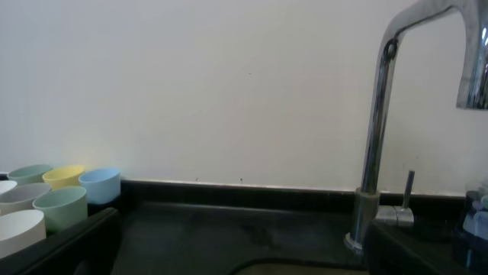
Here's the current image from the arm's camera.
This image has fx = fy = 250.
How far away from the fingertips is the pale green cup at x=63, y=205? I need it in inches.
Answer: 16.9
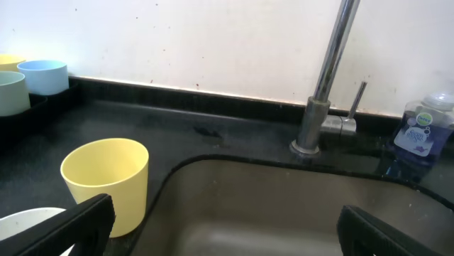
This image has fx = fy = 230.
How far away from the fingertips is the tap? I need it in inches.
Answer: 13.1
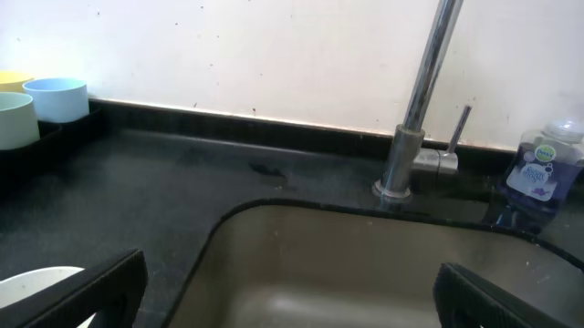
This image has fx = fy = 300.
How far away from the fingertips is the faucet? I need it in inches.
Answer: 13.1
